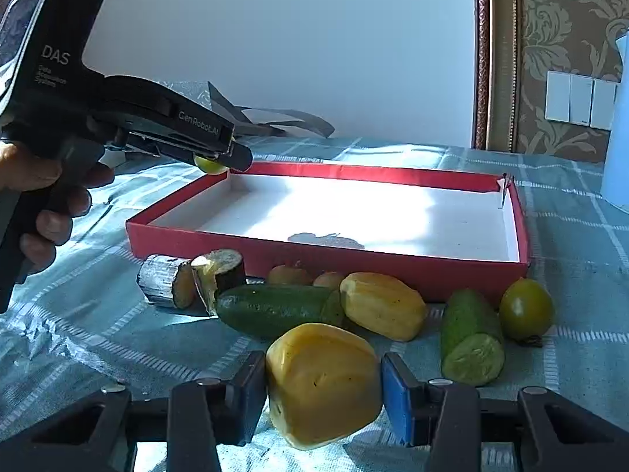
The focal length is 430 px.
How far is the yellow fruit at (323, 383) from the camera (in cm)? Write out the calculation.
Actual span ~ 3.7 cm
Edges: (318, 323), (329, 441)
Span in the image = sqrt((329 - 318)**2 + (441 - 323)**2) = 119 px
Depth = focal length * actual span / span in the image = 430 * 3.7 / 119 = 13.4 cm
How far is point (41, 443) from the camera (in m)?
0.064
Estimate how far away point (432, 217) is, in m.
0.401
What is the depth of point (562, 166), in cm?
57.4
